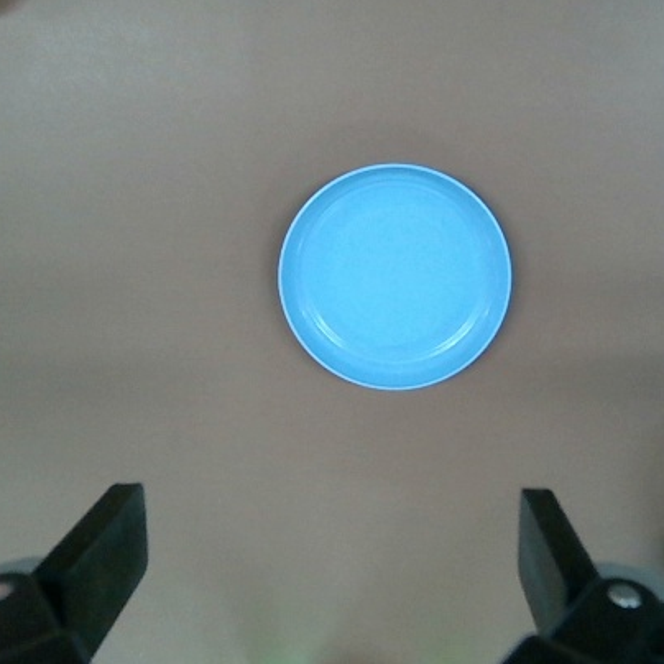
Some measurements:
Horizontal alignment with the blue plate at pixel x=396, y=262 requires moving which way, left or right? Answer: Right, that's it.
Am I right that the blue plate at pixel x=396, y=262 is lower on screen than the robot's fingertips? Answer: No.
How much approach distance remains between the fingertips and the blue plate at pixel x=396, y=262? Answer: Estimated 15.8 inches.
